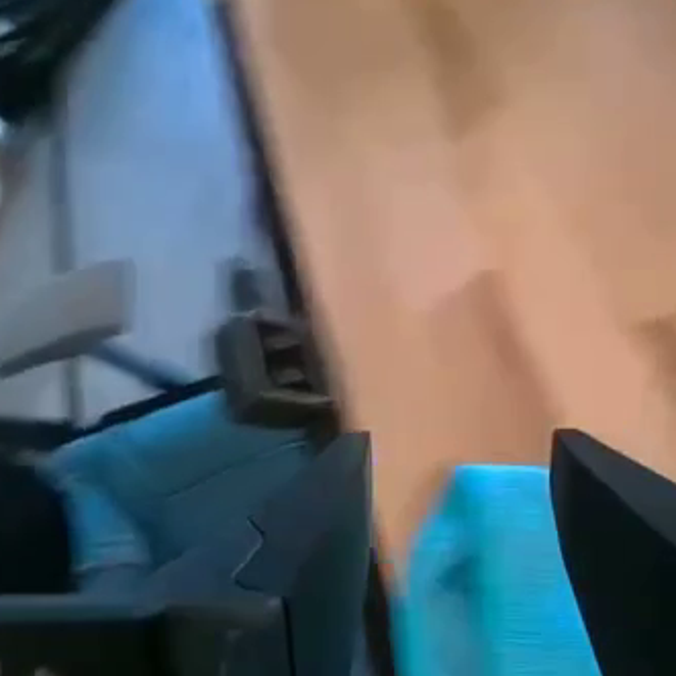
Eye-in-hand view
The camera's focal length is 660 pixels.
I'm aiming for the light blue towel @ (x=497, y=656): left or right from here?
right
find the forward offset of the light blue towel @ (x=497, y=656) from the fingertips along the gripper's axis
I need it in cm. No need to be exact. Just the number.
9
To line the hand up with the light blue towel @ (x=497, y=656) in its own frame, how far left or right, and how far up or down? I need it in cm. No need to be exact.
right: 2, down: 13
